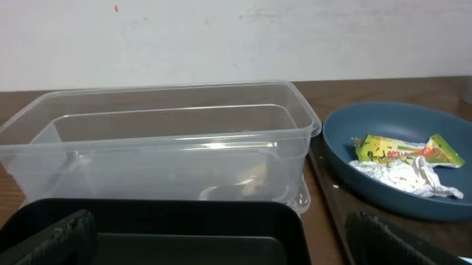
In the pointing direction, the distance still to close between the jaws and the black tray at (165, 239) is 13.0 centimetres.
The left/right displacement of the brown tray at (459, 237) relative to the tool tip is 23.8 centimetres to the right.
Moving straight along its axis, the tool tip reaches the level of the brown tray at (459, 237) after 12.4 centimetres.
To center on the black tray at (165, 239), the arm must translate left.
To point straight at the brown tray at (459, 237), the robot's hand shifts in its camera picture down.
